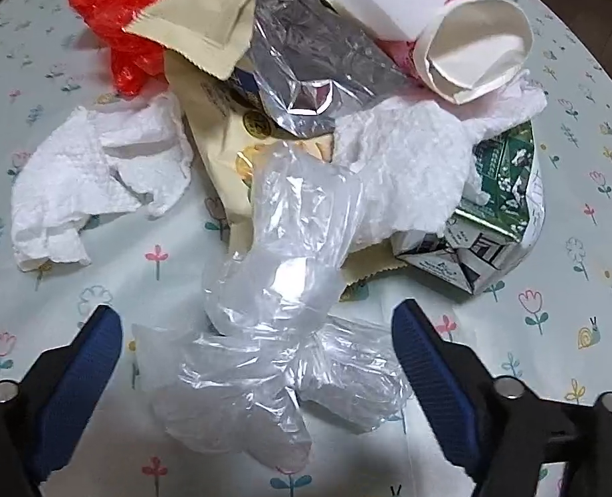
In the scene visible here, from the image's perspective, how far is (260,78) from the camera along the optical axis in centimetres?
16.4

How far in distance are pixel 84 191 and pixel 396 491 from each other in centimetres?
19.5

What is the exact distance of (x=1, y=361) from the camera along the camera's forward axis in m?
0.147

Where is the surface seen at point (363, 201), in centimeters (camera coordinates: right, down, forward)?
(1.9, -1.5, 13.6)

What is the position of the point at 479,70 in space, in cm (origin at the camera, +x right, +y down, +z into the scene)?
(8.0, -7.6, 15.9)

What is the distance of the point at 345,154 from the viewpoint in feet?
0.584

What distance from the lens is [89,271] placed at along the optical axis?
0.577 feet

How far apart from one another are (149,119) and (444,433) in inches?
7.49

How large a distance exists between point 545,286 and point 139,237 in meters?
0.211

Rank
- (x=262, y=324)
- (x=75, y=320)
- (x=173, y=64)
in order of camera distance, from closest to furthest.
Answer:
(x=262, y=324), (x=75, y=320), (x=173, y=64)

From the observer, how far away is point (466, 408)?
0.075 meters

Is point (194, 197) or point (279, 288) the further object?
point (194, 197)

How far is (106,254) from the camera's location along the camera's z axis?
181 mm

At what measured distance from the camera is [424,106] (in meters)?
0.152

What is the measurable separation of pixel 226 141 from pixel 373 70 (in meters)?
0.076

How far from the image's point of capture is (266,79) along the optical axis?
0.542ft

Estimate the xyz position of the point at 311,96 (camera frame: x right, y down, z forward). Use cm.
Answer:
(0.4, -7.0, 17.9)

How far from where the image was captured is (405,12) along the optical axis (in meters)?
0.146

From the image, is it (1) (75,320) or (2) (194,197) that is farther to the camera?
(2) (194,197)

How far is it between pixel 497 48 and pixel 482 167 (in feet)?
0.189

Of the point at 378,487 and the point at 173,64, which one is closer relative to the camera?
the point at 378,487

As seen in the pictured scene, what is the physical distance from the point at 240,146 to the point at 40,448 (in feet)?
0.483

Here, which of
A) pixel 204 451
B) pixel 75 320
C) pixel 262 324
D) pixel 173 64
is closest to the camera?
pixel 262 324
